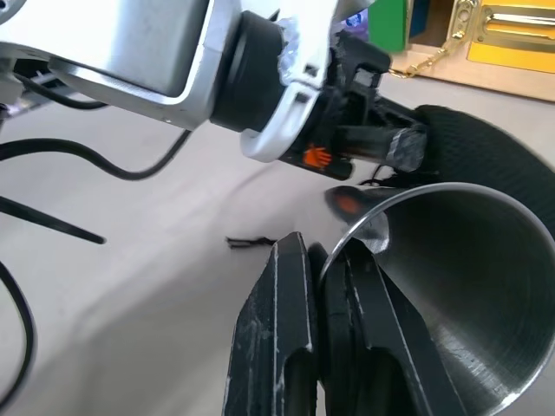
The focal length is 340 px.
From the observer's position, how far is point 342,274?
0.07 metres

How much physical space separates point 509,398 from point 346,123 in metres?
0.10

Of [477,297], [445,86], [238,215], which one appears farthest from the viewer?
[445,86]

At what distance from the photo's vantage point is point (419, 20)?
0.38 meters

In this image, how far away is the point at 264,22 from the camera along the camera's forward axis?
12.6cm

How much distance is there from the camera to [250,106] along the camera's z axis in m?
0.13

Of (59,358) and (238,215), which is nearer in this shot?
(59,358)

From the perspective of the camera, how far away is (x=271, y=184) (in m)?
0.29

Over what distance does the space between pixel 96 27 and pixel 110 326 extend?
16.8 centimetres

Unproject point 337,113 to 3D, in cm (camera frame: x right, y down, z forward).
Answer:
(2.6, -3.8, 13.8)

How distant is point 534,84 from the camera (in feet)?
1.11

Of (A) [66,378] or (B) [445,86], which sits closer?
(A) [66,378]

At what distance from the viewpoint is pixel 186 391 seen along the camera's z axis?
0.556 feet

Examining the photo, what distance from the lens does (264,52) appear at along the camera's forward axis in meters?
0.12

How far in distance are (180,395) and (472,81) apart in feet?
1.37

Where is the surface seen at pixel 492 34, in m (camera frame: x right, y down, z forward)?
(0.220, -0.175, 0.339)

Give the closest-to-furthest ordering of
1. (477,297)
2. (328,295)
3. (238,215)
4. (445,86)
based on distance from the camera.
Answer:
1. (328,295)
2. (477,297)
3. (238,215)
4. (445,86)

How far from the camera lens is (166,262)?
0.24 meters

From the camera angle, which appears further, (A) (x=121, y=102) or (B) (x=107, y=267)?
(B) (x=107, y=267)

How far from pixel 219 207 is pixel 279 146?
0.489 feet

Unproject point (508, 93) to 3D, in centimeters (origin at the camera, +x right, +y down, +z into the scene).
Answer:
(25.3, -12.4, 36.2)

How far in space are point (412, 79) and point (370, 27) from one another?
0.08 metres

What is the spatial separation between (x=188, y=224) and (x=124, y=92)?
0.523 ft
